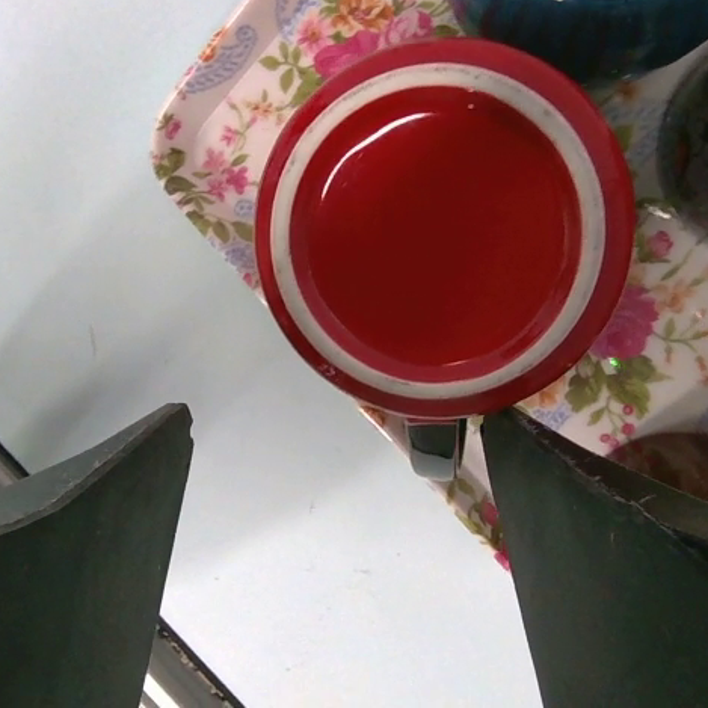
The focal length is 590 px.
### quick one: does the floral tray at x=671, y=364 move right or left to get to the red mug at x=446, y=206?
left

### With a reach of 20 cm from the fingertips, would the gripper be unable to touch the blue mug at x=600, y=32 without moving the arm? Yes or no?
no

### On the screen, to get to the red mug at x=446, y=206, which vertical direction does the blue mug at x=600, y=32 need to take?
down

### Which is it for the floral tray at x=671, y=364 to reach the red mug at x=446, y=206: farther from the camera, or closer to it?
closer

